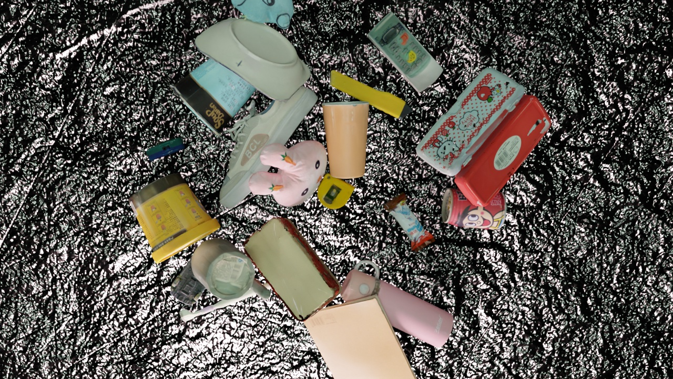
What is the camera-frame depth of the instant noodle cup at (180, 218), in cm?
80.3
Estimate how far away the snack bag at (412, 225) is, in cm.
84.9
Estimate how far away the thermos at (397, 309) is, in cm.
85.6
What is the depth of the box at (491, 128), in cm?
78.6
